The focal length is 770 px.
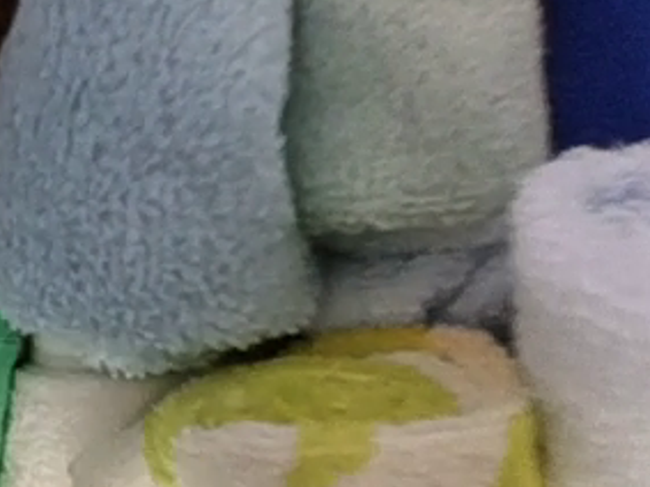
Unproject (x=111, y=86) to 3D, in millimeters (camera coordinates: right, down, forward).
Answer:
(-31, -23, 108)

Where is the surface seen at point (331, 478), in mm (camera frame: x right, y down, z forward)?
(1, 31, 98)

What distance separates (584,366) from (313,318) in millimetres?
56

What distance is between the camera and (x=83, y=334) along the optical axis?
112 mm

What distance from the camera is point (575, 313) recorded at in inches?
3.52

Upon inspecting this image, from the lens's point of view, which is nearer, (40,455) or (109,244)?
(109,244)

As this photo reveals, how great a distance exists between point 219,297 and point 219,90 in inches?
1.21

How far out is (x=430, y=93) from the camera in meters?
0.118

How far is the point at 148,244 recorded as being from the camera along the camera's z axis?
110 millimetres

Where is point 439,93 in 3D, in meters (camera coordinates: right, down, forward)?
(0.018, -0.023, 0.118)

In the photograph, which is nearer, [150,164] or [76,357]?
[150,164]

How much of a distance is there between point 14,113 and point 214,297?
4.3cm

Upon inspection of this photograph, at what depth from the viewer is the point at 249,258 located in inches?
4.56

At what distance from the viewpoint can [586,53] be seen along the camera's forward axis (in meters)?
0.124

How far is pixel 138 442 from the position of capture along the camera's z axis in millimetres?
116

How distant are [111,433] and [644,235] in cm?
9.1

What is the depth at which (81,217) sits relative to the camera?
109 mm

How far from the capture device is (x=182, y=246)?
11.0 cm

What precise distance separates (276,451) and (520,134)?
6.3cm

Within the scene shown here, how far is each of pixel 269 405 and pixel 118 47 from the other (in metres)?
0.056

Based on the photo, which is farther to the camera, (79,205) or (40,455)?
(40,455)
